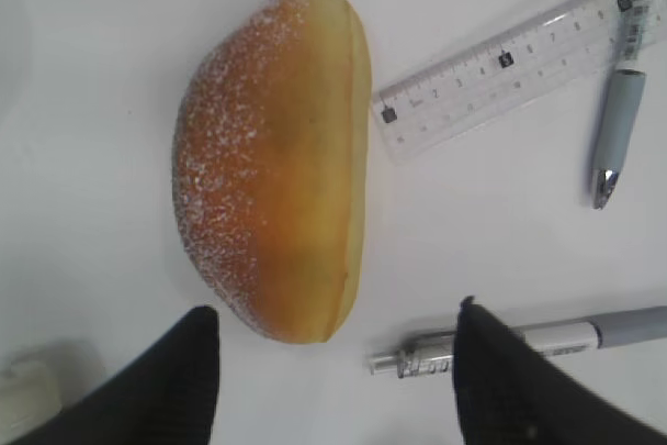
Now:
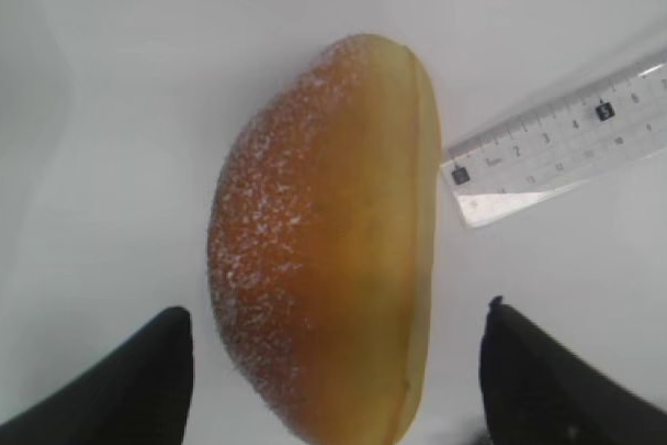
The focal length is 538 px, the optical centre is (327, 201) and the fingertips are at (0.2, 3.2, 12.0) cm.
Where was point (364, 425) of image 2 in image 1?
[310, 312]
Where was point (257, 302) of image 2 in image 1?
[221, 203]
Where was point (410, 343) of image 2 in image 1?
[348, 237]
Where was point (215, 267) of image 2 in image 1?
[182, 174]
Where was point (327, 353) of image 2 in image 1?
[280, 245]
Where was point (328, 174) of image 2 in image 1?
[278, 98]
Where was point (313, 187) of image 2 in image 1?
[266, 107]
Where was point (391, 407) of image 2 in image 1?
[332, 294]
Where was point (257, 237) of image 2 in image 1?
[219, 149]
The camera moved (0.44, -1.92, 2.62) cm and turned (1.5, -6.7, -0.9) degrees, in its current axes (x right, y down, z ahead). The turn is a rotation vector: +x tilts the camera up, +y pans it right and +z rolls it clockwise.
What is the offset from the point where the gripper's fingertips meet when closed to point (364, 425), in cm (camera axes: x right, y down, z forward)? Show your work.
In image 1: (310, 312)
Lens distortion: small
With the camera's turn undone = (310, 312) rotated by (-1.5, 6.7, 0.9) degrees = (371, 327)
Parallax in y = 327 − 425 = -98 px
Pixels from centre = 327 − 201 = 126 px
Depth = (focal length × move down − pixels from centre × move ahead) / parallax = (538 × (-1.92) − 126 × 2.62) / (-98) = (-1032.96 − 330.12) / (-98) = -1363.08 / (-98) = 13.9 cm
Right of the camera = (x − centre x) × depth / focal length = (364 − 327) × 13.9 / 538 = 1.0 cm
Down from the camera = (y − centre y) × depth / focal length = (425 − 201) × 13.9 / 538 = 5.8 cm
Offset = (right, down, depth) − fingertips = (1.0, 5.8, 13.9) − (0.2, 3.2, 12.0) = (0.8, 2.6, 1.9) cm
Would closing now pinch that exact spot? no
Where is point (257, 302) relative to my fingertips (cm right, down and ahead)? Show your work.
In image 1: (221, 203)
Lens distortion: small
With the camera's turn undone = (221, 203) rotated by (-1.5, 6.7, 0.9) degrees = (285, 216)
Parallax in y = 216 − 302 = -86 px
Pixels from centre = 216 − 201 = 15 px
Depth = (focal length × move down − pixels from centre × move ahead) / parallax = (538 × (-1.92) − 15 × 2.62) / (-86) = (-1032.96 − 39.3) / (-86) = -1072.26 / (-86) = 12.5 cm
Right of the camera = (x − centre x) × depth / focal length = (257 − 327) × 12.5 / 538 = -1.6 cm
Down from the camera = (y − centre y) × depth / focal length = (302 − 201) × 12.5 / 538 = 2.3 cm
Offset = (right, down, depth) − fingertips = (-1.6, 2.3, 12.5) − (0.2, 3.2, 12.0) = (-1.8, -0.9, 0.5) cm
Would closing now pinch that exact spot? maybe
